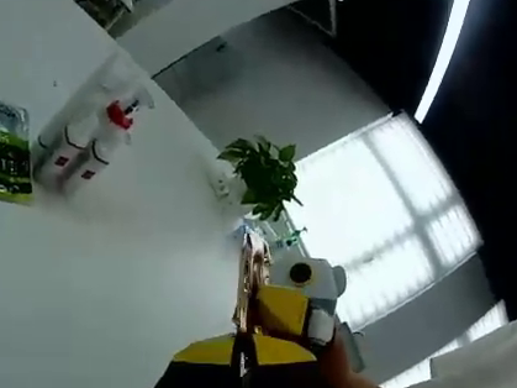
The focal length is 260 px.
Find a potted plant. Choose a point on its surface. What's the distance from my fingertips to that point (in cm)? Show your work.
Where the fingertips would meet: pixel (236, 316), depth ≈ 12.4 cm
Potted plant: pixel (263, 164), depth ≈ 102.5 cm
Ahead = object depth - fingertip depth = 102.5 - 12.4 = 90.1 cm
Right of the fingertips ≈ 9.0 cm
Down from the fingertips ≈ -25.4 cm
Distance = sqrt(ahead^2 + right^2 + down^2) = sqrt(90.1^2 + 9.0^2 + (-25.4)^2) = 94.0 cm
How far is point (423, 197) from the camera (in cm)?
214.0
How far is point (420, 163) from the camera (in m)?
2.200
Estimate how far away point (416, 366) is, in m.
1.832
